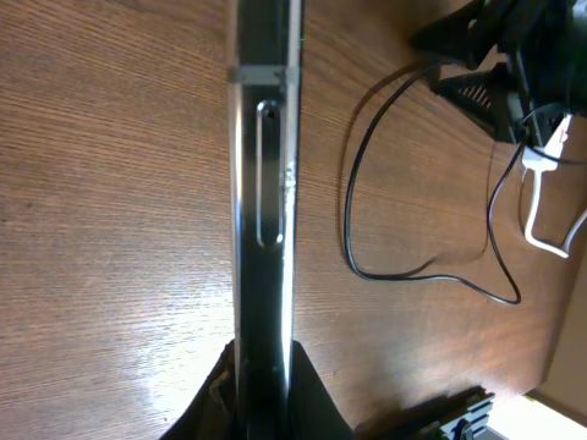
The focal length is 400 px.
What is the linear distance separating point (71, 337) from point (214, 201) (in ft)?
0.36

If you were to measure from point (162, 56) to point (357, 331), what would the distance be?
28.3 centimetres

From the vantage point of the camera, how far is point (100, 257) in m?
0.20

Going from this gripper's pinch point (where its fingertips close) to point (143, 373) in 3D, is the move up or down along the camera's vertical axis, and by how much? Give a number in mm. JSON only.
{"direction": "down", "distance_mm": 59}

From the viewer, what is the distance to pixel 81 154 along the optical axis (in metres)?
0.19

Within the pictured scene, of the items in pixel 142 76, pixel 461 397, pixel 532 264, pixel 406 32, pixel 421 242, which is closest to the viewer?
pixel 142 76

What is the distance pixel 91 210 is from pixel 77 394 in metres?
0.10

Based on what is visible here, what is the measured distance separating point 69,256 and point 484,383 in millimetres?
628

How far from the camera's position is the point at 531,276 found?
2.109 feet

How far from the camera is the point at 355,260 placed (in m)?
0.35

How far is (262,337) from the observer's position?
0.07m

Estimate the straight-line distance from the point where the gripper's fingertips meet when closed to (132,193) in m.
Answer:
0.15

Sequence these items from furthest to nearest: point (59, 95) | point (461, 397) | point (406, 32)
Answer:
1. point (461, 397)
2. point (406, 32)
3. point (59, 95)

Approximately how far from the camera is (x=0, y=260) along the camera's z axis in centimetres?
17.5

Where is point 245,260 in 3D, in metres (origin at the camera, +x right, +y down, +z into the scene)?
(-0.008, 0.006, 0.062)

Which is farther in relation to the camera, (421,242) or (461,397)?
(461,397)

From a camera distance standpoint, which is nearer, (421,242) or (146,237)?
(146,237)

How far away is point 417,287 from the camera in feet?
1.39

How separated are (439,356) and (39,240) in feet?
1.51

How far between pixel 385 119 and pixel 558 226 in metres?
0.50

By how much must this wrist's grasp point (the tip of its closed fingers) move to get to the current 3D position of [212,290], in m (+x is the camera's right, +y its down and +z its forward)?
(-0.047, 0.012, 0.160)

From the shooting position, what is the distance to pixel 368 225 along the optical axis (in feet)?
1.14

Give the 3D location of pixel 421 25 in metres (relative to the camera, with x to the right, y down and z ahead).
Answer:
(0.106, -0.163, 0.336)

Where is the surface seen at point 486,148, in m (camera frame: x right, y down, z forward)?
(0.216, -0.080, 0.456)

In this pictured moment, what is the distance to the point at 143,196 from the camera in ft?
0.70

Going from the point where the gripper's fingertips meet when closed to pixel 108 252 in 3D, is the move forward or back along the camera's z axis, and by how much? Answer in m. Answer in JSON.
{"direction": "forward", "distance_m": 0.111}

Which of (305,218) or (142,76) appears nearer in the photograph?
(142,76)
